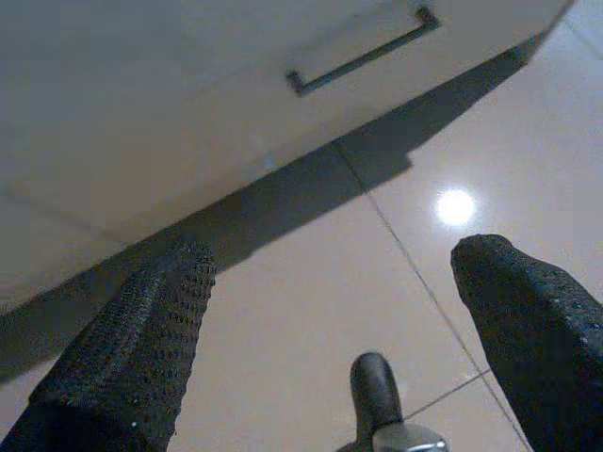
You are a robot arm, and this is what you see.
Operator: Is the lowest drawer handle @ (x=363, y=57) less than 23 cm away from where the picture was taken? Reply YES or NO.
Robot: NO
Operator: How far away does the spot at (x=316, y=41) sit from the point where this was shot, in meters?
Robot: 0.412 m
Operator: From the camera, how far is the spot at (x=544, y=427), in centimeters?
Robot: 6.9 cm
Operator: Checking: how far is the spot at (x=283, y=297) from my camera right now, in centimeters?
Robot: 68.8 cm
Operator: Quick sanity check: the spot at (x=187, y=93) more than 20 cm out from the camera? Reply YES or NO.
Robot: YES
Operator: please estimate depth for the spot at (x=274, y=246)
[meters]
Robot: 0.714 m
